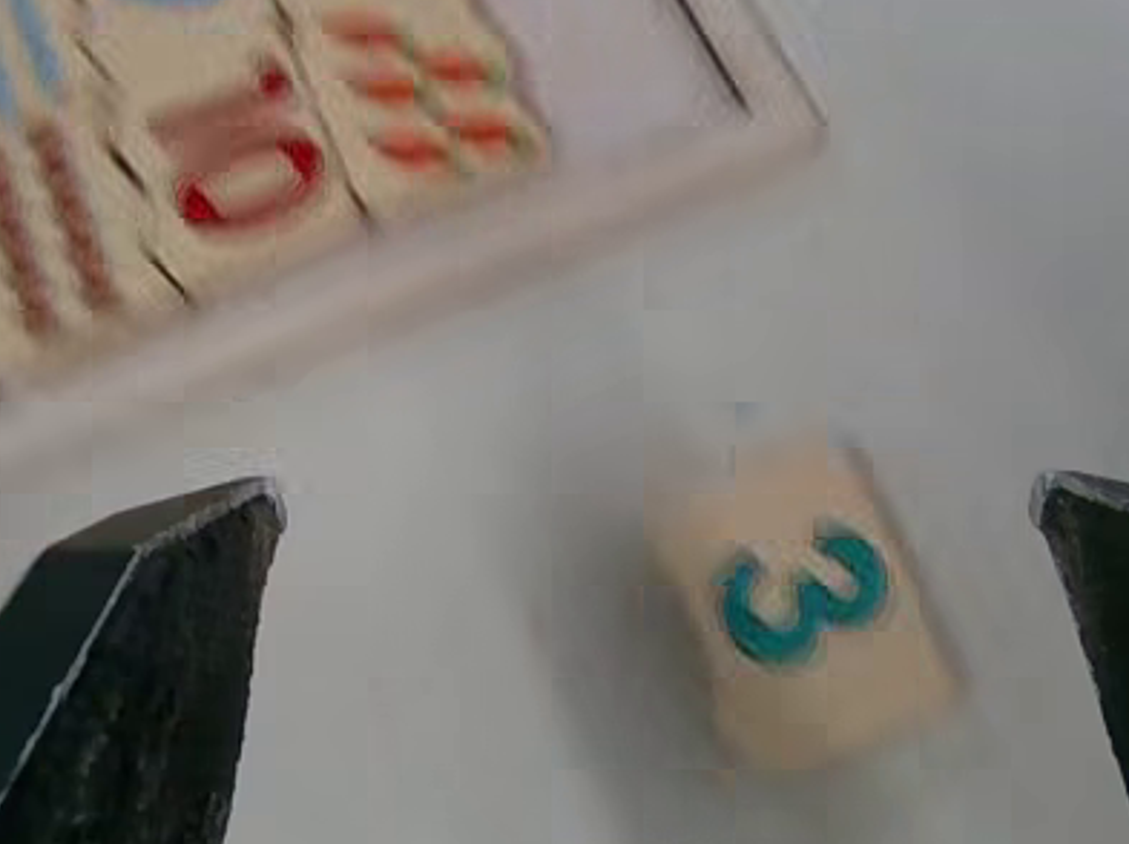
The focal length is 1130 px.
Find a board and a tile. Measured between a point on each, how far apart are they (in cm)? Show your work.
Board: at (222, 58), depth ≈ 16.0 cm
Tile: at (415, 76), depth ≈ 15.9 cm
Gap across the image ≈ 2.8 cm
Depth gap = 16.0 − 15.9 = 0.1 cm
Total distance = √(gap across the image² + depth gap²) = √(2.8² + 0.1²) = 2.8 cm
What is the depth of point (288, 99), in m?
0.158
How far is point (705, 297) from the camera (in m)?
0.149
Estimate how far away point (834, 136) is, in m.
0.156
